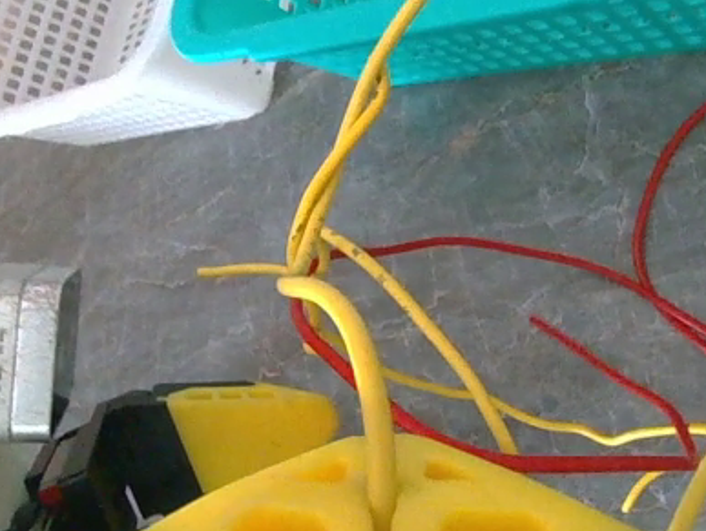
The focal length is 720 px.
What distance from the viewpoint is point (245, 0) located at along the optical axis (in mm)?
320

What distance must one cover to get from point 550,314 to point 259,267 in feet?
0.543

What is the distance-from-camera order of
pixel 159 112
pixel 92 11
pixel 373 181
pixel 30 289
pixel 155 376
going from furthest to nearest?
pixel 92 11, pixel 155 376, pixel 159 112, pixel 373 181, pixel 30 289

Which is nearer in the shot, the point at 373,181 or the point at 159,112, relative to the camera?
the point at 373,181

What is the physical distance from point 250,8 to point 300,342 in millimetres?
161

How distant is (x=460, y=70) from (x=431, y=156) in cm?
4.3

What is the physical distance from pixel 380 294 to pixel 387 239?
2.6cm

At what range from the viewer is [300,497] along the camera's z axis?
0.075m

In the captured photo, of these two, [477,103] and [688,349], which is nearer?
[688,349]

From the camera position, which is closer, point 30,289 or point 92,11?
point 30,289

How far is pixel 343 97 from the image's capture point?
38.3 cm

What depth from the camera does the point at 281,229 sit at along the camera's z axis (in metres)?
0.386

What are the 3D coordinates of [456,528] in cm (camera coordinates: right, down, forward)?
(1.0, 2.6, 7.2)

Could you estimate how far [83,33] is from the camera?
1.752ft

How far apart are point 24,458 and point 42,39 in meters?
0.393

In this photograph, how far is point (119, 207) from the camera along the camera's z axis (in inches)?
19.36

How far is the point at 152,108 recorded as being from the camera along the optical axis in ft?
1.241

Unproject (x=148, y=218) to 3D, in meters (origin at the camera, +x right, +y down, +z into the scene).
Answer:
(-0.132, -0.031, 0.467)

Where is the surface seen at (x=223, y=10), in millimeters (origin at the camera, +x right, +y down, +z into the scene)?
(-58, -114, 313)

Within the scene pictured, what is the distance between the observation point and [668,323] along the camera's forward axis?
250 millimetres

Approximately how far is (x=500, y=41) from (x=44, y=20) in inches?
15.33

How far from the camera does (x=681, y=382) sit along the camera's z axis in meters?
0.243

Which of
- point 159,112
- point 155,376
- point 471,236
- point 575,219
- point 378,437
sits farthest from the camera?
point 155,376
